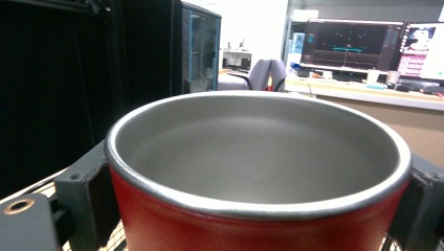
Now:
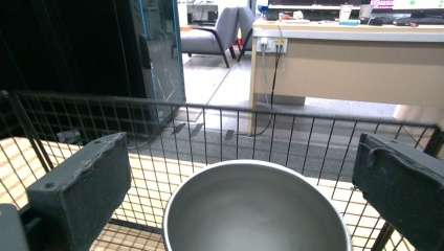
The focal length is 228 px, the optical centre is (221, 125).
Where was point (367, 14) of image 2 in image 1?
[394, 79]
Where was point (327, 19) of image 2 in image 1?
[355, 80]
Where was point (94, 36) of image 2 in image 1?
[149, 77]
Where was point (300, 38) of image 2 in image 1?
[328, 95]
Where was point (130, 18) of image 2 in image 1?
[181, 66]
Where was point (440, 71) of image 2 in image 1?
out of view
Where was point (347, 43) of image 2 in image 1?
[373, 105]
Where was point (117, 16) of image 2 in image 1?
[171, 63]
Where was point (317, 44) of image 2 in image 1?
[344, 103]
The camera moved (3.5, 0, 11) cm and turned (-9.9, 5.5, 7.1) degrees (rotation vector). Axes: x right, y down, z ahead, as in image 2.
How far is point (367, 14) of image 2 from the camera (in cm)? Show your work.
Same point in image 1: (394, 79)
Lens distortion: small
With the camera's turn undone = (394, 79) rotated by (9.9, -5.5, -7.1) degrees = (361, 21)
Shift in y = 21 - 14 = 7 px, too small to triangulate
Estimated depth: about 142.8 cm
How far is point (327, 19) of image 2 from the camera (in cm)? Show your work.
Same point in image 1: (355, 80)
Lens distortion: small
With the camera's turn undone = (355, 80) rotated by (9.9, -5.5, -7.1) degrees = (325, 25)
Shift in y = 25 - 19 = 6 px, too small to triangulate
Estimated depth: about 143.9 cm
